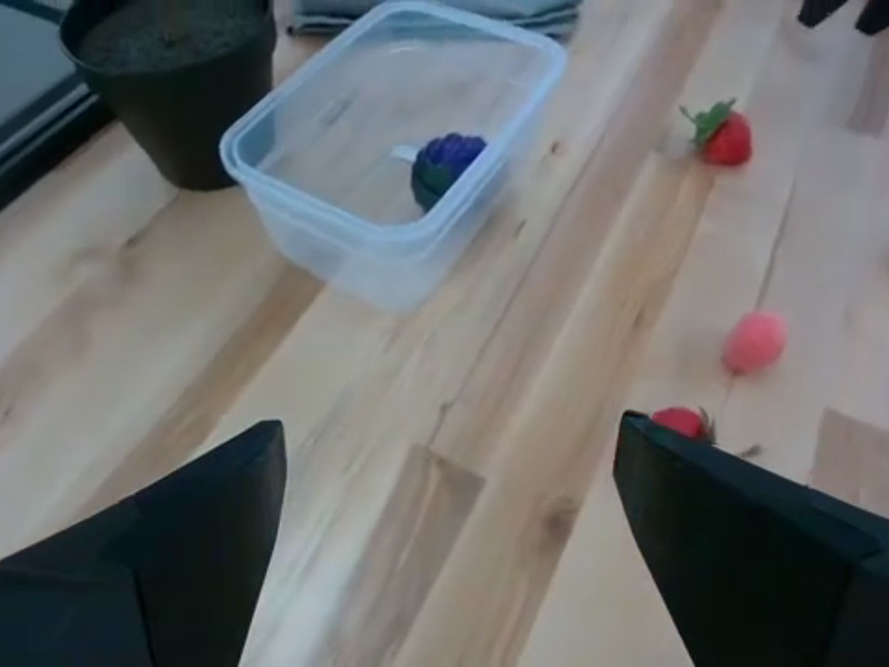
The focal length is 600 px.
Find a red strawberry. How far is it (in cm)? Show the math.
Location: (721, 123)
Endpoints: (714, 106), (723, 163)
Span in pixels = sqrt((723 - 714)^2 + (163 - 106)^2) = 58 px
Real span ≈ 3.7 cm
Depth = focal length * real span / span in pixels = 600 * 3.7 / 58 = 38.3 cm
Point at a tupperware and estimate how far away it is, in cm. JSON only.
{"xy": [425, 47], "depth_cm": 37.1}
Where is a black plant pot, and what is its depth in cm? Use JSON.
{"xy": [176, 104], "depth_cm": 32.5}
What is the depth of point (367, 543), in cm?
27.0
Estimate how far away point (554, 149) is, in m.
0.406
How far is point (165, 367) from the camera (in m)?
0.324
